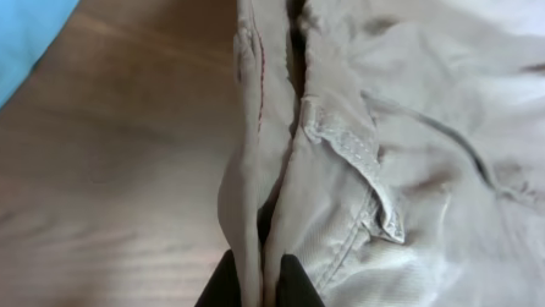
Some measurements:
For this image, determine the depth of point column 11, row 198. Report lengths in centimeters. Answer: Depth: 30 cm.
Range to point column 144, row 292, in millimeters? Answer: It's 350 mm away.
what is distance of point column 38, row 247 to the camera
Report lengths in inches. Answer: Somewhere near 13 in.
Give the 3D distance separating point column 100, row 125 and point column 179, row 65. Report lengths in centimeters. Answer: Roughly 8 cm in a straight line.
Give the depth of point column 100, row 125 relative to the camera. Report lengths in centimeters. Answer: Around 30 cm.
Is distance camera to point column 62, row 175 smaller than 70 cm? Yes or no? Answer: yes
